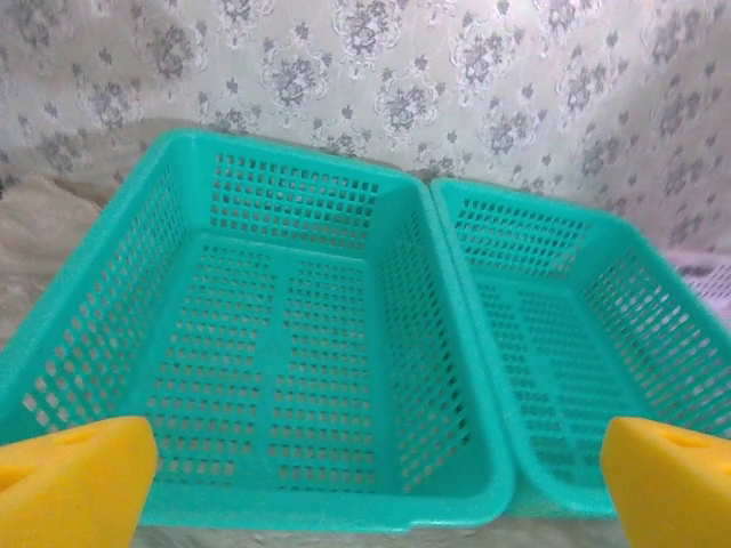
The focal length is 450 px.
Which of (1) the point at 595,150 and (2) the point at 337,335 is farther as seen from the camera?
(1) the point at 595,150

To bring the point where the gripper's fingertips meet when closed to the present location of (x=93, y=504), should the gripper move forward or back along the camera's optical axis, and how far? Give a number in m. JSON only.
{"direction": "back", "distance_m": 0.017}

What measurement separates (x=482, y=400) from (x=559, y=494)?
0.06 meters

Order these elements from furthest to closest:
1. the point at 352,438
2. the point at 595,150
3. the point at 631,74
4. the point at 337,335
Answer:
the point at 595,150, the point at 631,74, the point at 337,335, the point at 352,438

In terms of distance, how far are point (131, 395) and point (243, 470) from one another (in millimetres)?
99

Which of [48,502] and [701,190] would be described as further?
[701,190]

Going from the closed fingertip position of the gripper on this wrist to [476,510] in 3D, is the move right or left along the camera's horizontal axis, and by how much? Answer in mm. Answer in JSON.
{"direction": "right", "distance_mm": 50}

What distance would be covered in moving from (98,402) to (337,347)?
18.8 centimetres

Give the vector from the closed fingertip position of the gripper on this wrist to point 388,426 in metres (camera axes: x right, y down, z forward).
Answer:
(0.013, 0.084, 0.259)

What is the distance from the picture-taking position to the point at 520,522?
1.076 ft

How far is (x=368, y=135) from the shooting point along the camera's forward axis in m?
0.48

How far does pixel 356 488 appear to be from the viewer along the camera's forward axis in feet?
1.02

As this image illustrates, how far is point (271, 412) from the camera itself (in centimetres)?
33.9

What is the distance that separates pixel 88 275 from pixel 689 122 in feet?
1.94

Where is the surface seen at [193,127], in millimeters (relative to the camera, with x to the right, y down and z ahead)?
(-185, -153, 464)

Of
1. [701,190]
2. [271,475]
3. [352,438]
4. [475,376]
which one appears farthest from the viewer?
[701,190]

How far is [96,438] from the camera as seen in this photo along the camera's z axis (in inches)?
3.11

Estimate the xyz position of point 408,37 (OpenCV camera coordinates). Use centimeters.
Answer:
(3.5, -22.4, 41.9)

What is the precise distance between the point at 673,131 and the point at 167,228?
54.1cm

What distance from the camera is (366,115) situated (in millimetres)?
466

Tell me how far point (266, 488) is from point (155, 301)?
0.595ft

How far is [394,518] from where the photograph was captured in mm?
204

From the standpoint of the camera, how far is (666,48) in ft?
1.43

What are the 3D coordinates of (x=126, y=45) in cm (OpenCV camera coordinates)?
(-22.7, -21.3, 41.1)

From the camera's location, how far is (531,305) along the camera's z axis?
53.0 cm

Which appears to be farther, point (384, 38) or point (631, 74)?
point (631, 74)

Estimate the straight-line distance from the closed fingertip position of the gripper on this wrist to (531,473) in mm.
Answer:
185
